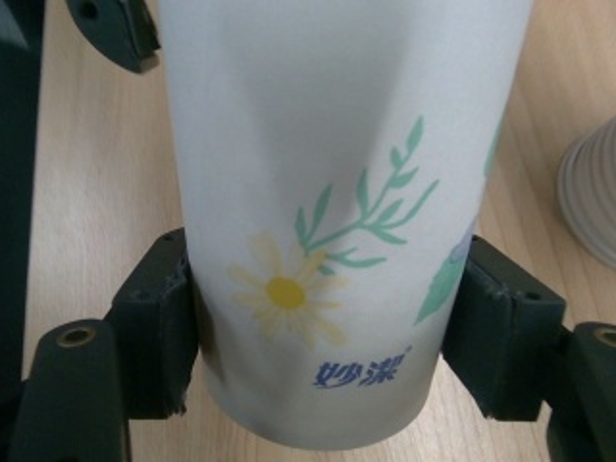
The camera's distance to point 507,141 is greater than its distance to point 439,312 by 0.12 m.
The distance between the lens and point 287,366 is 0.07 m.
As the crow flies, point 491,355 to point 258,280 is 0.04 m.
